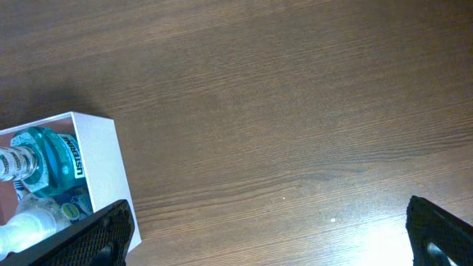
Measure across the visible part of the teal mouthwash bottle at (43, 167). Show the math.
Actual size ~ 7.4 cm
Opposite edges: (43, 128), (43, 197)
Apparent size = 197 - 128 = 69 px
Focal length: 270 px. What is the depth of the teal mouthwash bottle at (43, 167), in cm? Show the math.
Depth = focal length * actual size / apparent size = 270 * 7.4 / 69 = 29.0 cm
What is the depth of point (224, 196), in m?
0.397
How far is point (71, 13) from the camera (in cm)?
43.1
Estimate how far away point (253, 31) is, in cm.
42.8
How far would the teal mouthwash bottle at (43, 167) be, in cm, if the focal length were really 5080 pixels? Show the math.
Depth = focal length * actual size / apparent size = 5080 * 7.4 / 69 = 544.8 cm
